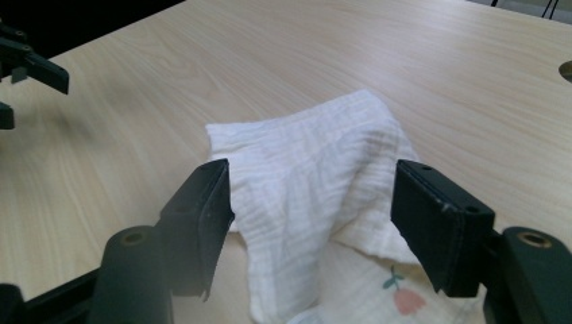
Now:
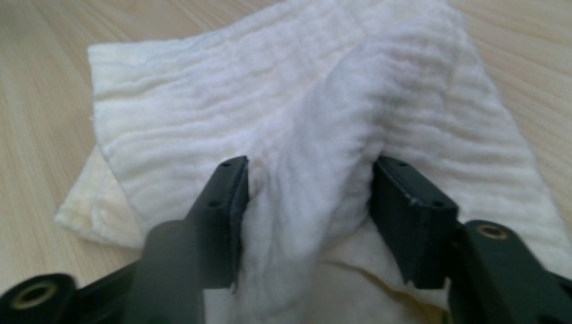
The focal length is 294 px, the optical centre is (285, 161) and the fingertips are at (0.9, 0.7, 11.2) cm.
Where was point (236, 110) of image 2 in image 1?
[283, 159]
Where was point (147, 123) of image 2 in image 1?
[237, 165]
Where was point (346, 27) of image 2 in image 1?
[343, 119]
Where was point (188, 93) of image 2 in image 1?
[258, 151]
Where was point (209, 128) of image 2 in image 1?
[268, 168]
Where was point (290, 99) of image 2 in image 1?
[312, 152]
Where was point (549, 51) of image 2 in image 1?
[452, 135]
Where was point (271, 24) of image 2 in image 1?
[304, 118]
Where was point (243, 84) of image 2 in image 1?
[287, 146]
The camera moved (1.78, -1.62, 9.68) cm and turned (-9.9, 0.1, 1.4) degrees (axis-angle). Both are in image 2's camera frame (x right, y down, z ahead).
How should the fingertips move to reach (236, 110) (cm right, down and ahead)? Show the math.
Match in image 1: (283, 159)
Lens distortion: small
Without the rotation = (283, 159) rotated by (9.9, -0.1, -1.4) degrees = (282, 108)
Parallax in x = 282 - 236 = 46 px
Pixels from centre = 282 - 285 = -3 px
Depth = (focal length · move right - pixels from centre · move ahead) / parallax = (294 · 1.78 - (-3) · 9.68) / 46 = (523.32 - (-29.04)) / 46 = 552.36 / 46 = 12.0 cm
Right of the camera = (x - centre x) · depth / focal length = (236 - 285) · 12.0 / 294 = -2.0 cm
Down from the camera = (y - centre y) · depth / focal length = (110 - 161) · 12.0 / 294 = -2.1 cm
Offset = (right, down, depth) - fingertips = (-2.0, -2.1, 12.0) - (0.9, 0.7, 11.2) = (-2.9, -2.8, 0.8) cm
Is that point where the fingertips would close? no
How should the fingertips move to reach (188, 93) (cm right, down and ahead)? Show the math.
Match in image 1: (258, 151)
Lens distortion: small
Without the rotation = (258, 151) rotated by (9.9, -0.1, -1.4) degrees = (256, 100)
Parallax in x = 256 - 188 = 68 px
Pixels from centre = 256 - 285 = -29 px
Depth = (focal length · move right - pixels from centre · move ahead) / parallax = (294 · 1.78 - (-29) · 9.68) / 68 = (523.32 - (-280.72)) / 68 = 804.04 / 68 = 11.8 cm
Right of the camera = (x - centre x) · depth / focal length = (188 - 285) · 11.8 / 294 = -3.9 cm
Down from the camera = (y - centre y) · depth / focal length = (93 - 161) · 11.8 / 294 = -2.7 cm
Offset = (right, down, depth) - fingertips = (-3.9, -2.7, 11.8) - (0.9, 0.7, 11.2) = (-4.8, -3.4, 0.6) cm
Is that point where the fingertips would close? no
